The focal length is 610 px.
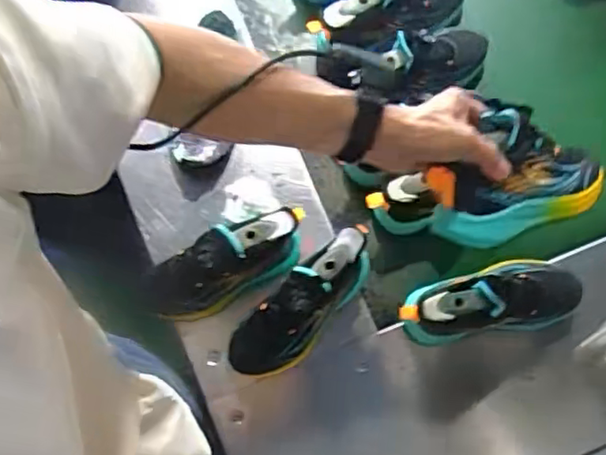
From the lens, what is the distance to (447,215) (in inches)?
22.58

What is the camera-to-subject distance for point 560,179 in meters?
0.603

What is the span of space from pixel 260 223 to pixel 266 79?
250 mm

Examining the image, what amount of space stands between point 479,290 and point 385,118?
0.252 meters

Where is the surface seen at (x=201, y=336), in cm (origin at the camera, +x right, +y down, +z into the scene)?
(-12.9, 13.9, 75.8)

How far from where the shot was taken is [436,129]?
0.530m

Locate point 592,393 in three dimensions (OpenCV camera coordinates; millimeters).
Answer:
(346, 198, 702)

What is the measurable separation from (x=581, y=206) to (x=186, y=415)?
434 millimetres

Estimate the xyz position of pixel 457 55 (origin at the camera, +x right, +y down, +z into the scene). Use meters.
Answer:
(0.196, -0.216, 0.801)

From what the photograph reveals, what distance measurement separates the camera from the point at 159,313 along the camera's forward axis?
76.1 centimetres

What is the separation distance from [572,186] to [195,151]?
451 mm

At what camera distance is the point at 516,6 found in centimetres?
94.2

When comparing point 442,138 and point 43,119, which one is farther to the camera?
point 442,138

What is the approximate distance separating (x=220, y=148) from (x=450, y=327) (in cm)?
36.5

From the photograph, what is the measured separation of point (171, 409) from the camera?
543 mm

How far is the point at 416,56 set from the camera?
78.8 centimetres

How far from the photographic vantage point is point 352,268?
2.309ft

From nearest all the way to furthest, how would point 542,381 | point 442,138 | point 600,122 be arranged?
1. point 442,138
2. point 542,381
3. point 600,122

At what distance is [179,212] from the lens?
82.1cm

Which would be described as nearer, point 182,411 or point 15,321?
point 15,321

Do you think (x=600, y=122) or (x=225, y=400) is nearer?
(x=225, y=400)

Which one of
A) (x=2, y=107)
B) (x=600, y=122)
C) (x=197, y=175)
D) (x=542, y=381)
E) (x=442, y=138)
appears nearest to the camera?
(x=2, y=107)

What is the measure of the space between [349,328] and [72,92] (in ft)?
1.722
